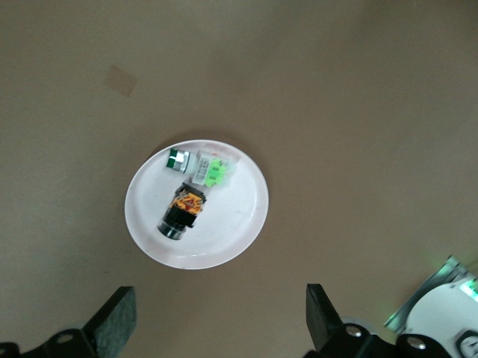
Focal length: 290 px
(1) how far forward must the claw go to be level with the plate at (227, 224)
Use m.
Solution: 0.248
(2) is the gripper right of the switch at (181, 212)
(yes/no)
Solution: Yes
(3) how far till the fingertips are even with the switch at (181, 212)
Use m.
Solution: 0.196
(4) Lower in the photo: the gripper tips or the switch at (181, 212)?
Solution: The gripper tips
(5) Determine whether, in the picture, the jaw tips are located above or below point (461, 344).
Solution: Above
